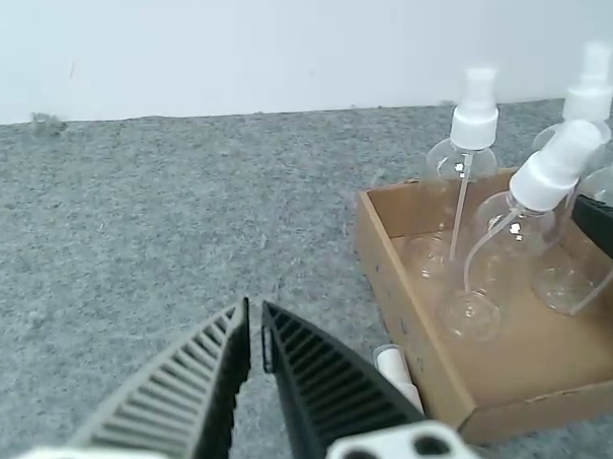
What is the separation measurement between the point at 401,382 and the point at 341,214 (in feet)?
0.516

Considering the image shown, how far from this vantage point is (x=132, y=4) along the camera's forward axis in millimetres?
404

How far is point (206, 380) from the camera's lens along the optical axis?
3.62 inches

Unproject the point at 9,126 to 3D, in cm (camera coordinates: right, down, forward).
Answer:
(-30.1, -10.5, 46.2)

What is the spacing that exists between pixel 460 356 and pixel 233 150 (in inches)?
10.76

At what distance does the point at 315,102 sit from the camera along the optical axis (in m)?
0.487

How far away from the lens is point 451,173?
0.875ft

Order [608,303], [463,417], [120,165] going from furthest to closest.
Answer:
[120,165], [608,303], [463,417]

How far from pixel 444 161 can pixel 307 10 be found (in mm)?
240

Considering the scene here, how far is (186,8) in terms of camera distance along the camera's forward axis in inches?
16.18

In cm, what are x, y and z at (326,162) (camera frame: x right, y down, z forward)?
(1.9, -6.2, 42.4)

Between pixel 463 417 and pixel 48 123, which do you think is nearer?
pixel 463 417

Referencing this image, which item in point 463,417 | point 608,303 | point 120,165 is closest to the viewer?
point 463,417

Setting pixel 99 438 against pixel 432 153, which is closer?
pixel 99 438

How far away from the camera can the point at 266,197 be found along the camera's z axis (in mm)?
386

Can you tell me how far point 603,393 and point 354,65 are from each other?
0.356 m

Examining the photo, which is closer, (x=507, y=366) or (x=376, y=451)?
(x=376, y=451)

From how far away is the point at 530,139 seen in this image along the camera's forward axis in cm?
46.1

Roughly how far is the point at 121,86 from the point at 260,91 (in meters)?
0.137

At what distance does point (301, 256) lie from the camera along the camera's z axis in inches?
13.28

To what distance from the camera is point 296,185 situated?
0.398 m

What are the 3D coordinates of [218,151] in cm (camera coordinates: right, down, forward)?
(-8.4, -7.4, 43.5)

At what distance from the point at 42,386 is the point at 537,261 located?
0.335 meters
